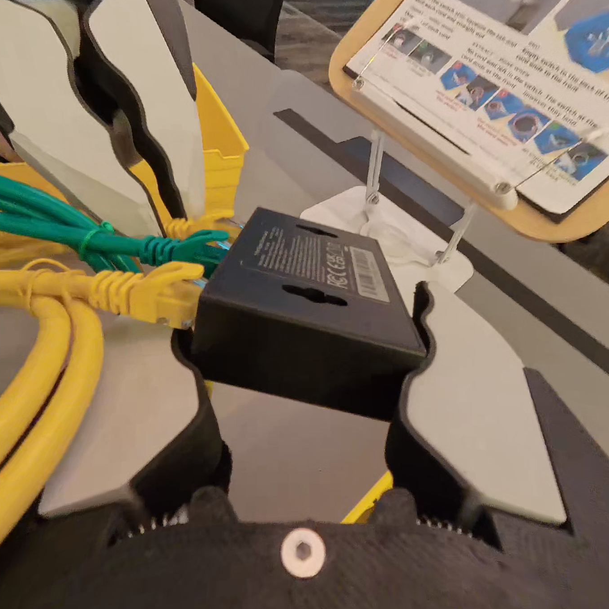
The real-world distance between pixel (542, 547) and pixel (49, 83) is approximately 17 cm.
Pixel (191, 368) has a depth from the camera of 8 cm.
Of pixel (49, 83) and pixel (64, 449), the shallower in depth is pixel (64, 449).
